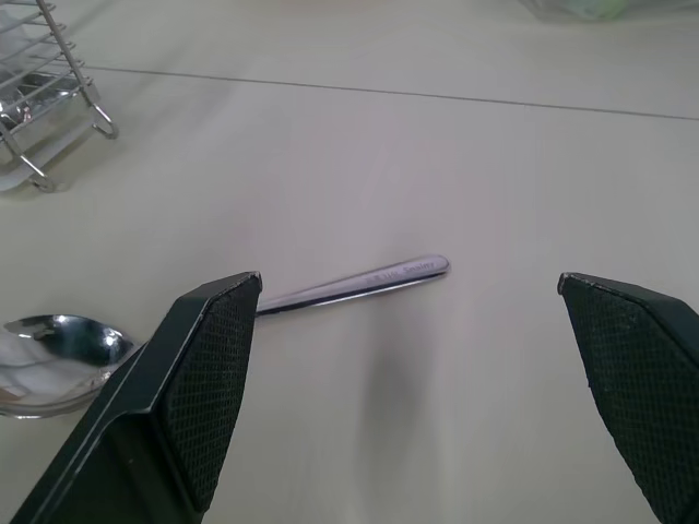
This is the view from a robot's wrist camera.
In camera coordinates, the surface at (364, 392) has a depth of 0.154 m.
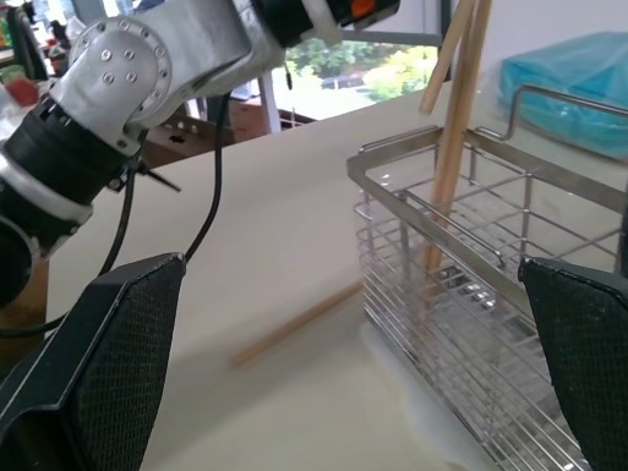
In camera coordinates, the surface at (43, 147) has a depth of 0.245 m.
